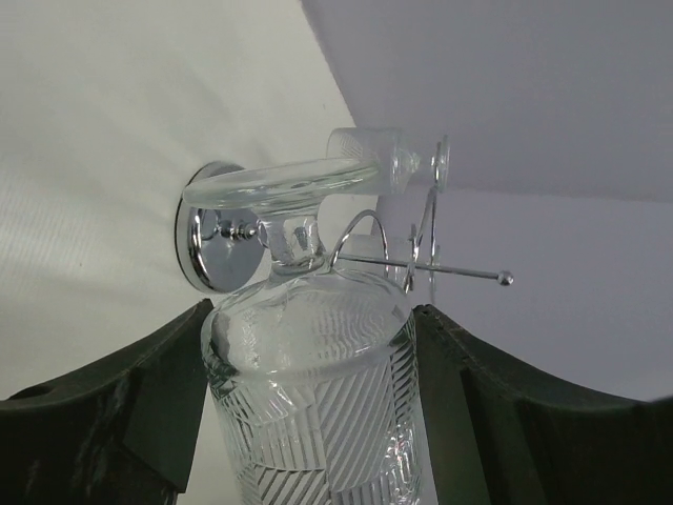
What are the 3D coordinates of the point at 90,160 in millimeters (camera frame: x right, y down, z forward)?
(-188, -73, 308)

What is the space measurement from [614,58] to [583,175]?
33.1 cm

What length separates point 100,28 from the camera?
0.302m

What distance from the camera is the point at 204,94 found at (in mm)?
415

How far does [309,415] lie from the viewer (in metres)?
0.108

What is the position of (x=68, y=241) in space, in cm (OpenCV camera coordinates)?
(-19.8, -1.2, 29.9)

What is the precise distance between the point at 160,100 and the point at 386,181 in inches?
8.55

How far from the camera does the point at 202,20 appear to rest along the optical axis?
400mm

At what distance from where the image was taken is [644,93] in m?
0.614

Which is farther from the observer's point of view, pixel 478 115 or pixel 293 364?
pixel 478 115

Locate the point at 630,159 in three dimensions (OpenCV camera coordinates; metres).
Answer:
(0.549, -0.185, 0.767)

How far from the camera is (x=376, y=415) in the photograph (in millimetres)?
116

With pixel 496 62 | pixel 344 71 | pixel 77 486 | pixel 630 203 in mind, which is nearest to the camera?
pixel 77 486

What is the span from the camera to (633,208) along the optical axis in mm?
898

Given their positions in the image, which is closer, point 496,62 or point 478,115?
point 496,62

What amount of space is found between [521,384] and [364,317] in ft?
0.160

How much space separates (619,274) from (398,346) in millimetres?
949

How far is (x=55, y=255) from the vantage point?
29.1 centimetres

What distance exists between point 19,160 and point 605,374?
97.9 cm

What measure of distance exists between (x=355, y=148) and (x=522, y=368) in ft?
1.113

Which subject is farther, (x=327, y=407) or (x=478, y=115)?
(x=478, y=115)

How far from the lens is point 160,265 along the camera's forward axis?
38.8cm

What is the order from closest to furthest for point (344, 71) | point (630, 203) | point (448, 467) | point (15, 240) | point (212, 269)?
point (448, 467)
point (15, 240)
point (212, 269)
point (344, 71)
point (630, 203)
